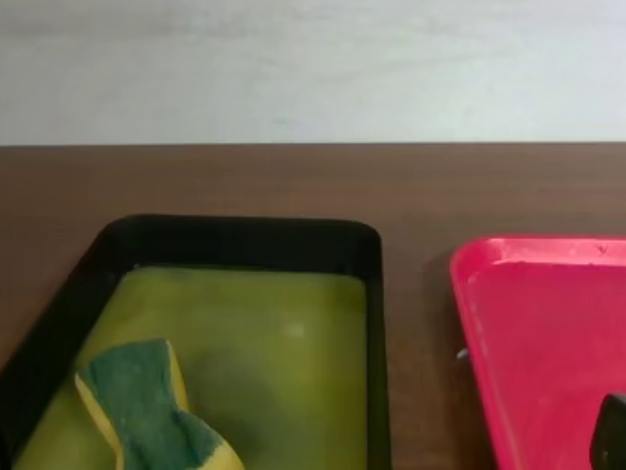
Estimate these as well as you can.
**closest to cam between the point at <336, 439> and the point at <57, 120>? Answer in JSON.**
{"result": "point at <336, 439>"}

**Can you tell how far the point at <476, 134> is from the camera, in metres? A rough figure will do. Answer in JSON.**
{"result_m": 0.61}

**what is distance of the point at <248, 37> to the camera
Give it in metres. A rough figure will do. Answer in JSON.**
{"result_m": 0.56}

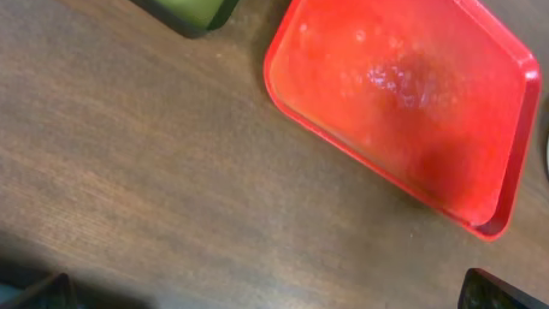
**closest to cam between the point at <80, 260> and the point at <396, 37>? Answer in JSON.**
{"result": "point at <80, 260>"}

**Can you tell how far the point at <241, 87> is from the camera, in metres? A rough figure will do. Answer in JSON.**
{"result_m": 0.39}

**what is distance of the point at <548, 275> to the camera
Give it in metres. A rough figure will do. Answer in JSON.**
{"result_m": 0.59}

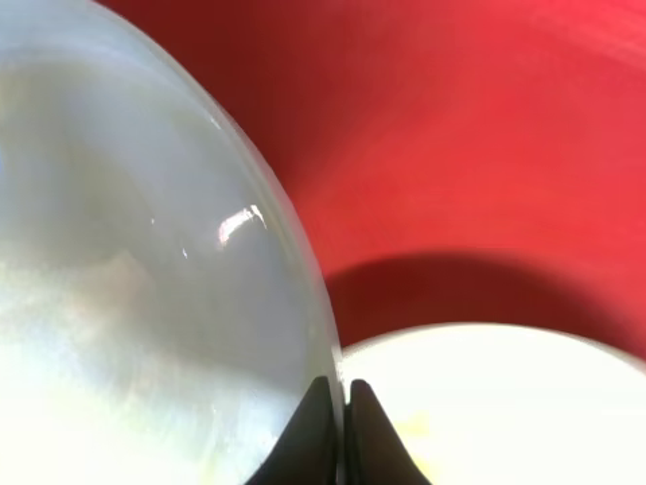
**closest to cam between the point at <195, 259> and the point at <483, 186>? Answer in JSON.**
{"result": "point at <195, 259>"}

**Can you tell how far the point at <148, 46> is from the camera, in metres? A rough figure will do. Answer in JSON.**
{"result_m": 0.15}

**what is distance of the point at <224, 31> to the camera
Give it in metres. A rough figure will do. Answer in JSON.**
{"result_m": 0.15}

